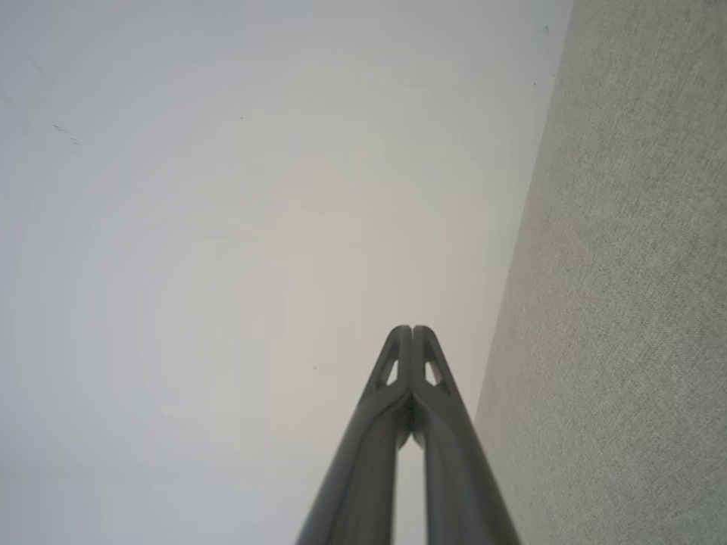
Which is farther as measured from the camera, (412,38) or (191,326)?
(191,326)

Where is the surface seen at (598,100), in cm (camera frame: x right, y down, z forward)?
(15.1, -11.1, 22.1)

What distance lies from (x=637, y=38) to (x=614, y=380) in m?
0.190

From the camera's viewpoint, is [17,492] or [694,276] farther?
[17,492]

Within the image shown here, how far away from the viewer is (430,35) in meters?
0.434

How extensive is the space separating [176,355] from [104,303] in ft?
0.412

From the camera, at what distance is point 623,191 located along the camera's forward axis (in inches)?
7.53

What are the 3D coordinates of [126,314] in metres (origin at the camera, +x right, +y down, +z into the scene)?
(-0.348, 0.062, 0.589)

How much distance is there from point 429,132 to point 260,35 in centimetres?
22.9

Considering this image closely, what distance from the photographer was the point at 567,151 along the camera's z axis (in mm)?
265

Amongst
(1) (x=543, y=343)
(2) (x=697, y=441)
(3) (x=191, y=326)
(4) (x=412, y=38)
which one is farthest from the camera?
(3) (x=191, y=326)

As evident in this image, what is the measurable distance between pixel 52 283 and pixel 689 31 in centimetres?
73.2

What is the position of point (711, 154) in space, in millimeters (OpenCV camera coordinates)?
(139, -48, 131)

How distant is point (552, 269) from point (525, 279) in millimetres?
70

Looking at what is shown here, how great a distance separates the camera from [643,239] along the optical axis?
0.174 metres

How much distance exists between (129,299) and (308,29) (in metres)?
0.445

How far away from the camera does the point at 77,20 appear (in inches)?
17.29

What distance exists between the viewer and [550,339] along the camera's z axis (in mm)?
284

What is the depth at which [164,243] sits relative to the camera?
1.784 feet

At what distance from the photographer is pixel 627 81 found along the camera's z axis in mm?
189

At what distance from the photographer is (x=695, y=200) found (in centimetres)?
14.0

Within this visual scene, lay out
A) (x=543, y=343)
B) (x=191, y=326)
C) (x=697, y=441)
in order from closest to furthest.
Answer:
1. (x=697, y=441)
2. (x=543, y=343)
3. (x=191, y=326)

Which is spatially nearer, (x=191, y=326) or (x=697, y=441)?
(x=697, y=441)
